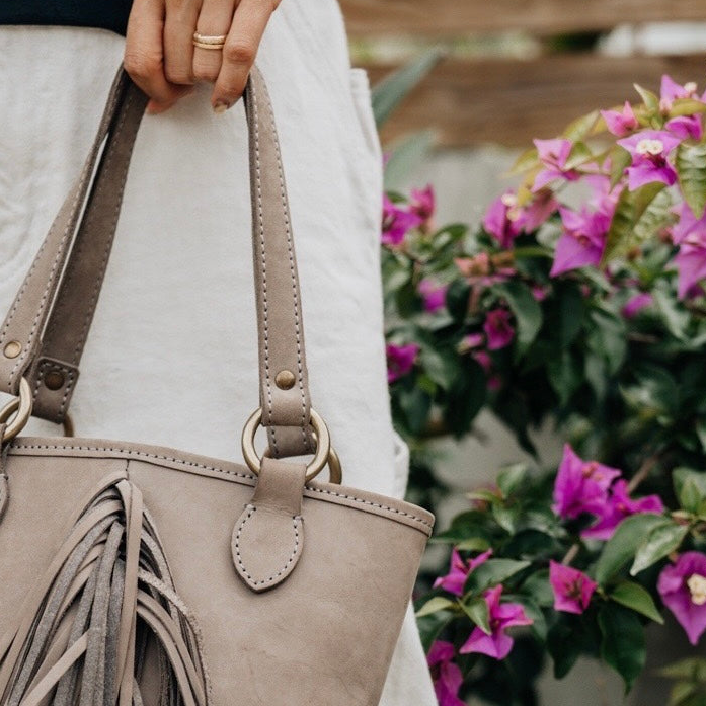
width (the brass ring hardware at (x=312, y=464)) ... 5.1cm
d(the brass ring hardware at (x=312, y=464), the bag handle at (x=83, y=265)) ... 17.4cm
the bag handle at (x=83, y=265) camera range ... 110.7cm
